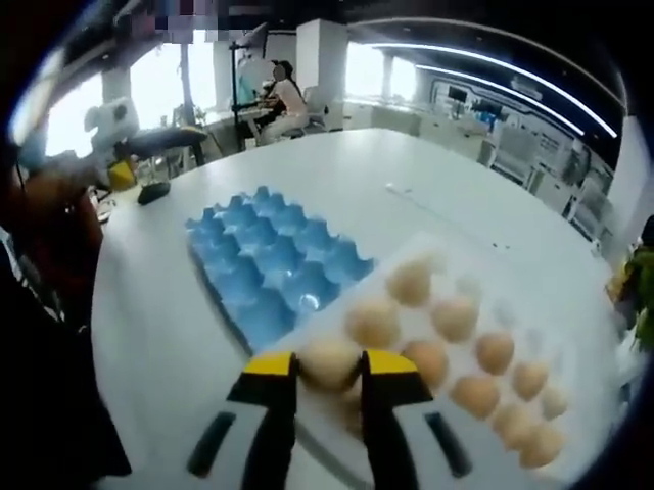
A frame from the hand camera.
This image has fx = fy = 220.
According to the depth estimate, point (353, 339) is 127mm from the camera.
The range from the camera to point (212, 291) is 179mm.
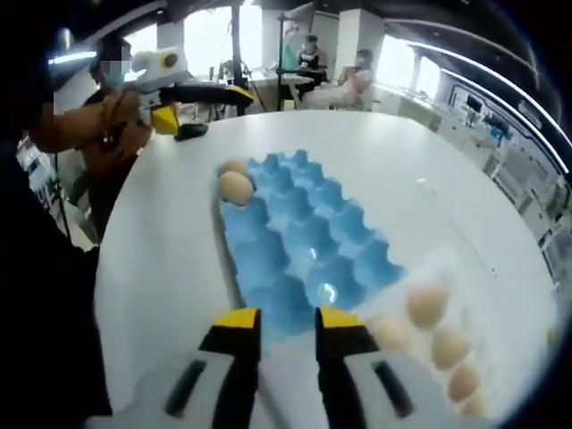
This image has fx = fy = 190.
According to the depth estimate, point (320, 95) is 1689mm from the camera.
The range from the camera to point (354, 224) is 195mm.
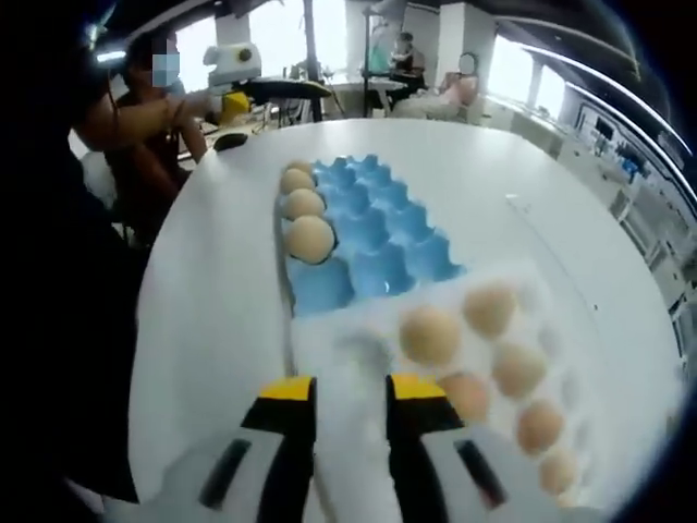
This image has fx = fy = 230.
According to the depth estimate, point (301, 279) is 176mm from the camera.
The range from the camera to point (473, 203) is 293mm.
